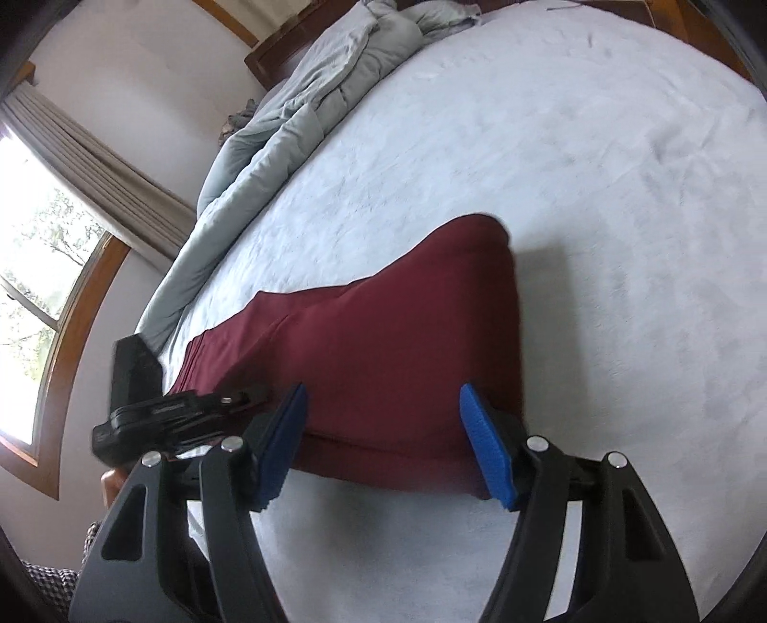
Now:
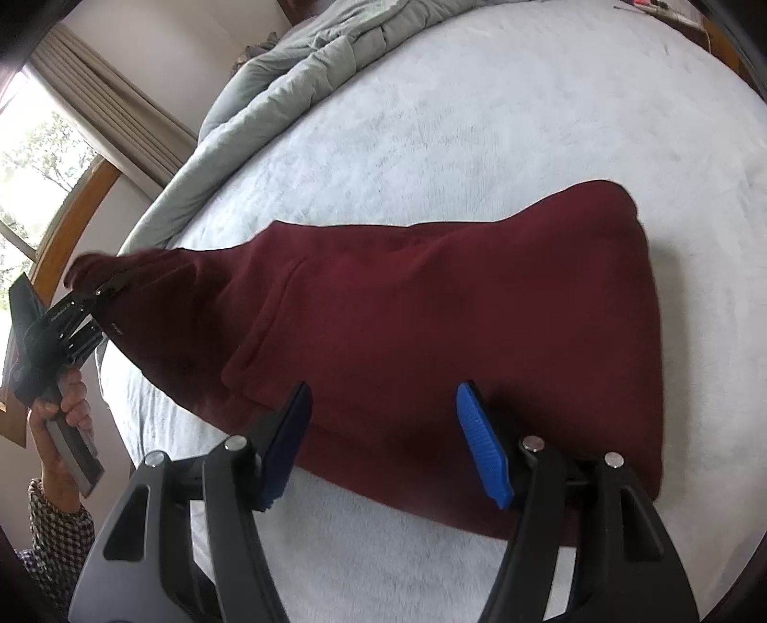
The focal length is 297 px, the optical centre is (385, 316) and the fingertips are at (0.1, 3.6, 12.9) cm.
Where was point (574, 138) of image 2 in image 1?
[478, 176]
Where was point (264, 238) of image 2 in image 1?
[252, 307]
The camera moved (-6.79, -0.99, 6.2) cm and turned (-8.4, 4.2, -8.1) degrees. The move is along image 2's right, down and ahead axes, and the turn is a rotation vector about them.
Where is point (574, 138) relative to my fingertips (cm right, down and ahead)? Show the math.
In image 1: (478, 176)
Lens distortion: too large to triangulate
Estimated depth ≈ 19.1 cm
Right of the camera ≈ 17.1 cm
Down from the camera ≈ -16.1 cm
From the fingertips = (right, down, depth) - fingertips = (17.1, -16.1, 19.1) - (0.1, 3.6, 12.9) = (17.0, -19.7, 6.2) cm
Between the fingers? no
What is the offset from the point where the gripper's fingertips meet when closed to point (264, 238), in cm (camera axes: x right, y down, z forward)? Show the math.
In image 1: (252, 307)
Lens distortion: too large to triangulate
Estimated depth ≈ 24.7 cm
Right of the camera ≈ -11.0 cm
Down from the camera ≈ -7.1 cm
From the fingertips = (right, down, depth) - fingertips = (-11.0, -7.1, 24.7) - (0.1, 3.6, 12.9) = (-11.1, -10.7, 11.8) cm
Between the fingers? no
